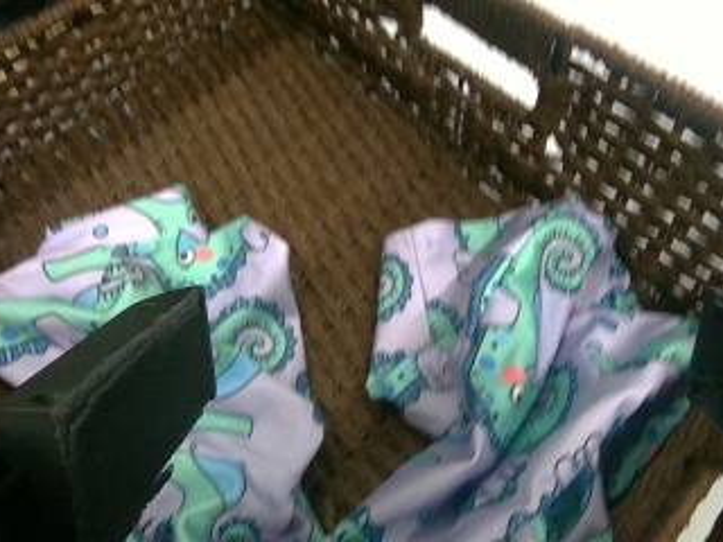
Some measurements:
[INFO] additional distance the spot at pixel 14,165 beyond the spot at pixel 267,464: 109 millimetres.
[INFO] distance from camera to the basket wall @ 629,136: 196 millimetres.
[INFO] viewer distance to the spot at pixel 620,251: 234 millimetres.
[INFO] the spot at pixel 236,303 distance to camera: 245 millimetres.
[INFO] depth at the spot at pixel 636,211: 214 millimetres.
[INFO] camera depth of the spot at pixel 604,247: 222 millimetres.
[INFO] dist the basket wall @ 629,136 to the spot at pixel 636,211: 37 millimetres.
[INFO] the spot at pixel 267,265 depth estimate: 254 millimetres.
